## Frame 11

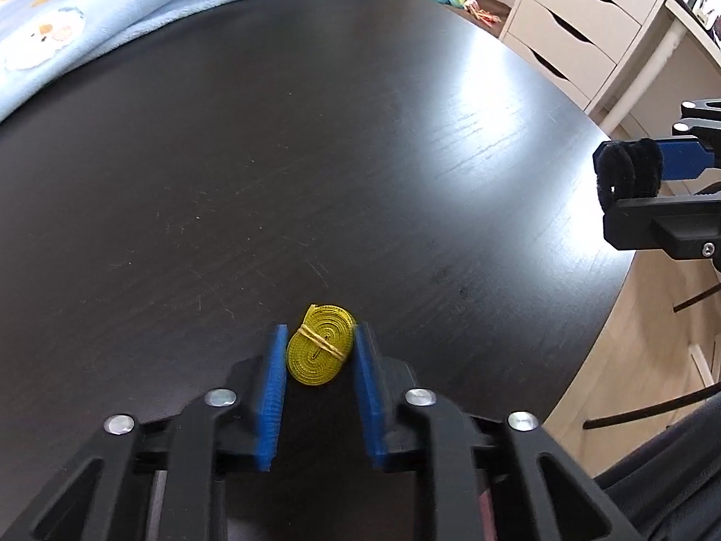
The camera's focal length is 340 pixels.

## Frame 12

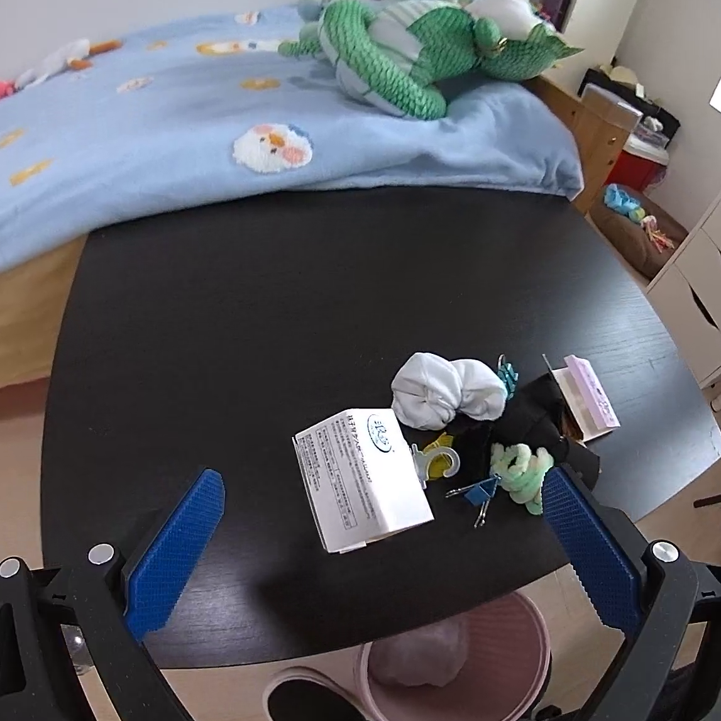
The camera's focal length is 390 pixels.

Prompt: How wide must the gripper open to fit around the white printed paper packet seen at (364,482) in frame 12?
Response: It's about 5.7 centimetres across.

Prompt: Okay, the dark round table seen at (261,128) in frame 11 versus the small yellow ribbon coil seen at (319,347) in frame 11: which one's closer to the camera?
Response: Closer: the small yellow ribbon coil

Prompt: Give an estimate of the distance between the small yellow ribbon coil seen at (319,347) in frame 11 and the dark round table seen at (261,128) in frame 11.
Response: It's about 12.1 centimetres.

